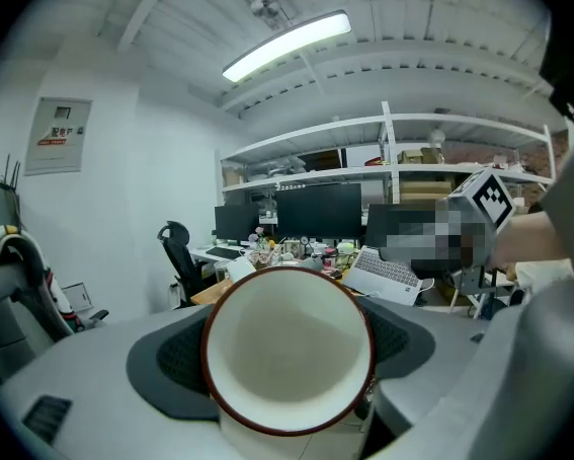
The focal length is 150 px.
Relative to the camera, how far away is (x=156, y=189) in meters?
1.163

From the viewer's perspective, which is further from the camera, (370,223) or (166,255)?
(166,255)

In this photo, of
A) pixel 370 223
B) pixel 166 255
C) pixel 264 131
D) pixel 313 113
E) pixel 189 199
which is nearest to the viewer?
pixel 370 223

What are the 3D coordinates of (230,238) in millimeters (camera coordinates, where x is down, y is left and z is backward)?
(89, 579, -1507)

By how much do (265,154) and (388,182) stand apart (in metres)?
1.476

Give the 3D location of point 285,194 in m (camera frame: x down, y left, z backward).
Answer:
(-0.265, 0.007, -1.104)

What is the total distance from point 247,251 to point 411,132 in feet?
6.361

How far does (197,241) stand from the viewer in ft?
5.322

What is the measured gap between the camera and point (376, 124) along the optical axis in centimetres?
104.0

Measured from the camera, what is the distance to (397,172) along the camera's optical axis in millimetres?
973

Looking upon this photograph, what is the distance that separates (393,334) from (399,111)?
8.479 ft

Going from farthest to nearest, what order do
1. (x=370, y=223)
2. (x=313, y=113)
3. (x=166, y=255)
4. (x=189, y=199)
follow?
(x=313, y=113) → (x=189, y=199) → (x=166, y=255) → (x=370, y=223)

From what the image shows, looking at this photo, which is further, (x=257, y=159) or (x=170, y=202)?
(x=257, y=159)

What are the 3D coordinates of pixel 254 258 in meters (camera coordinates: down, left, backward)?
(0.174, 0.195, -0.900)

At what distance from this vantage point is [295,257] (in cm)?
107.8

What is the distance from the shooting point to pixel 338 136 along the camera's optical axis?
4.402 feet

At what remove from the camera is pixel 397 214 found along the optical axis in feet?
2.166

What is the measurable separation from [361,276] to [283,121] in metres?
2.219

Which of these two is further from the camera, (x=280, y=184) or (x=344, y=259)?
(x=280, y=184)

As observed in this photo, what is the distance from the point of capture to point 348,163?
12.827 ft

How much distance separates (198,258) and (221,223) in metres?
0.428

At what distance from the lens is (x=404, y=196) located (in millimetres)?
998

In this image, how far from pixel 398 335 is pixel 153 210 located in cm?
171.5
